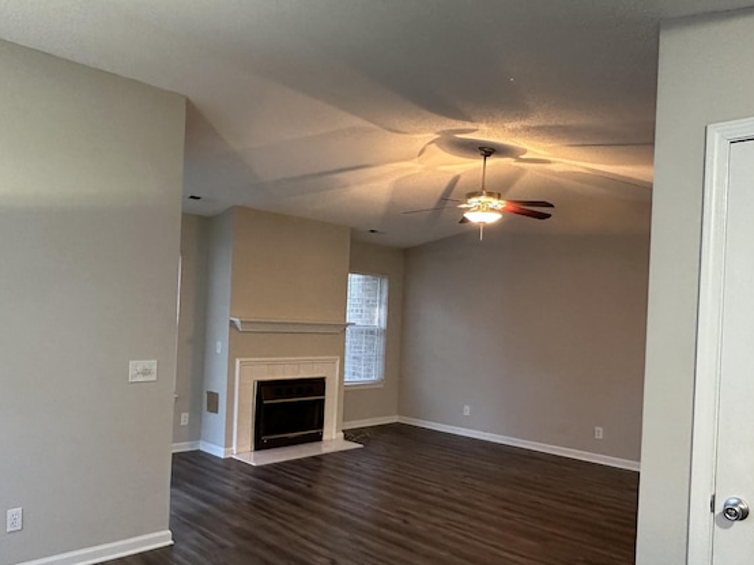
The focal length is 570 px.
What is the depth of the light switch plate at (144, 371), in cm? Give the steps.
Opposite edges: (128, 371), (157, 371)
Real size ~ 17.8 cm
Size in the image = 157 - 128 = 29 px
Distance from the camera = focal length * real size / size in the image = 570 * 17.8 / 29 = 349.9 cm
